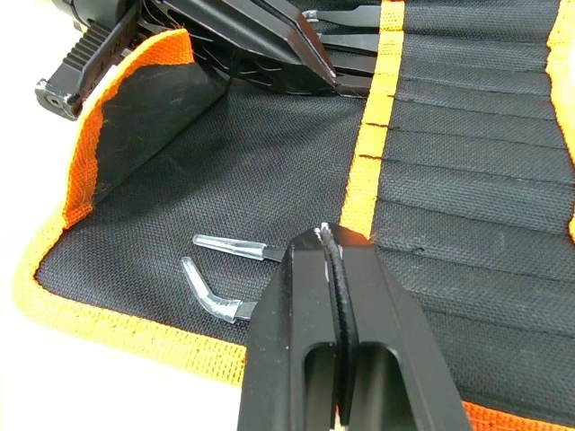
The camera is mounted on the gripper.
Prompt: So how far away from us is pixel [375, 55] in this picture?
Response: 0.151 m

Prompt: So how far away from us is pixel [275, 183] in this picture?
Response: 0.120 m

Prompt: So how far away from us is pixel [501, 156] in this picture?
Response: 0.115 m

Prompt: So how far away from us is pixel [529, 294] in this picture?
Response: 0.089 m

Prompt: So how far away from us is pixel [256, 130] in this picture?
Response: 0.134 m

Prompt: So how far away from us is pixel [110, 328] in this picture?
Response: 0.093 m

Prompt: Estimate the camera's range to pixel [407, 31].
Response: 0.155 m

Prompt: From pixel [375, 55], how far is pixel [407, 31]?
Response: 0.020 m

